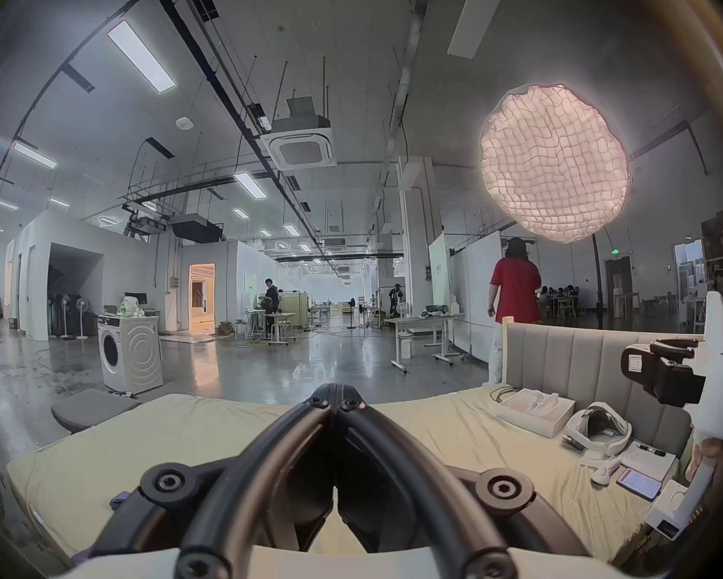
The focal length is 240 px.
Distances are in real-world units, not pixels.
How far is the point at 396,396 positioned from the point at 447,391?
556mm

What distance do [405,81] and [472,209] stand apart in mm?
5034

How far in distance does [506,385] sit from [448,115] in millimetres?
5655

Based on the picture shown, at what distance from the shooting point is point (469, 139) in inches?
203.74

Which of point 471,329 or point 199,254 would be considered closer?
point 471,329

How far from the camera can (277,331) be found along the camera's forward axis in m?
5.723

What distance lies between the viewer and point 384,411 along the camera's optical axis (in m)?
1.062

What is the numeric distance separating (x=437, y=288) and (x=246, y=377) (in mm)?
3696

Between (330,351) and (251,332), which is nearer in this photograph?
(330,351)

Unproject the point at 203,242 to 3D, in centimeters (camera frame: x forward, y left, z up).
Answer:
(665.5, 508.6, 149.1)

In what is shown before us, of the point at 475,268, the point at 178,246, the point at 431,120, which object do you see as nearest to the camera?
the point at 475,268

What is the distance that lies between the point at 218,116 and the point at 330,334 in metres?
6.311

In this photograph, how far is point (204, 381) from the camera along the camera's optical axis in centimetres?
262.2

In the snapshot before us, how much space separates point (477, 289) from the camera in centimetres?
344.4

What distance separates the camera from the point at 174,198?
5.645m

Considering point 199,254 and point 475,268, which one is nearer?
point 475,268

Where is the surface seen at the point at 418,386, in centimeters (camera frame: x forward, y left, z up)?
(262.4, -66.1, -112.0)

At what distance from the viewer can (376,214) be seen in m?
8.017

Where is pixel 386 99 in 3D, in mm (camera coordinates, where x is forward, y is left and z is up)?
(4099, -598, 3993)

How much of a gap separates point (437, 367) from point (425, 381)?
635 mm

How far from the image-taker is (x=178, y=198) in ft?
19.011

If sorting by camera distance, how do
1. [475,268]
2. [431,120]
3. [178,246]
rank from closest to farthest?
[475,268], [431,120], [178,246]

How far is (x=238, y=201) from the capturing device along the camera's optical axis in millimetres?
6966
